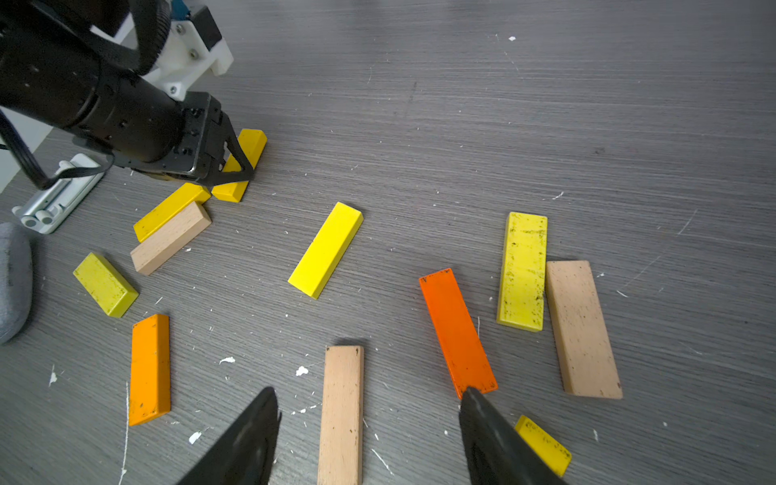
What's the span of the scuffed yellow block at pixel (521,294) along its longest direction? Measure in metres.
0.089m

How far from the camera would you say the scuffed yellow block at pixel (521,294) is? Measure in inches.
8.2in

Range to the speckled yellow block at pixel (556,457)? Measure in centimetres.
17.0cm

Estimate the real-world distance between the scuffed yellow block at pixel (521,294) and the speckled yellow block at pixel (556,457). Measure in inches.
3.8in

